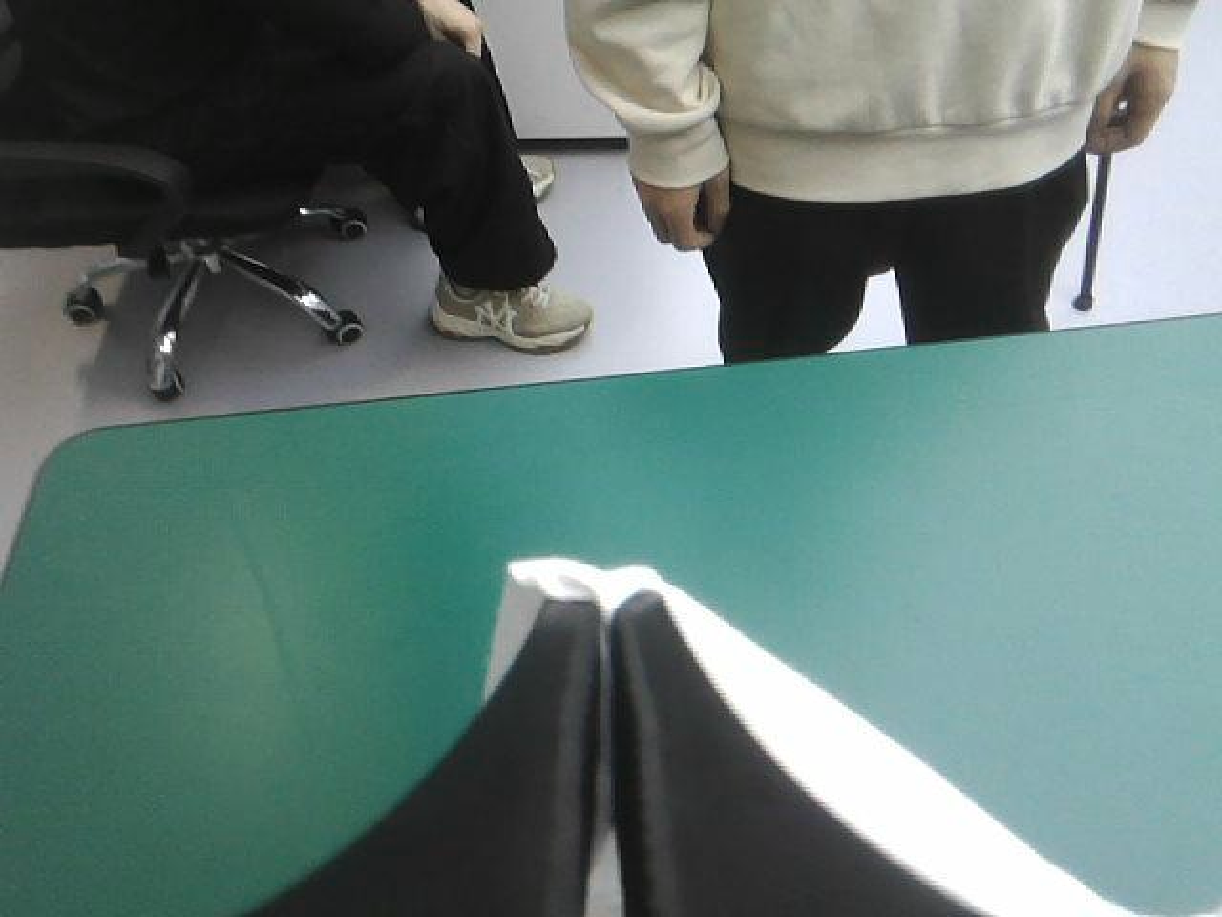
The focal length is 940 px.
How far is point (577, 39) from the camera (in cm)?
72.3
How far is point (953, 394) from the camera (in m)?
0.576
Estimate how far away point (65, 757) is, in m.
0.449
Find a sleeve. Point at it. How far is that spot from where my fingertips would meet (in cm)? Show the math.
Where the fingertips would meet: pixel (615, 659), depth ≈ 12.0 cm
Sleeve: pixel (638, 48), depth ≈ 68.8 cm
Forward = object depth − fingertip depth = 68.8 − 12.0 = 56.8 cm
Right of the fingertips ≈ 2.4 cm
Down from the fingertips ≈ -29.5 cm
Distance = √(forward² + right² + down²) = √(56.8² + 2.4² + (-29.5)²) = 64.0 cm
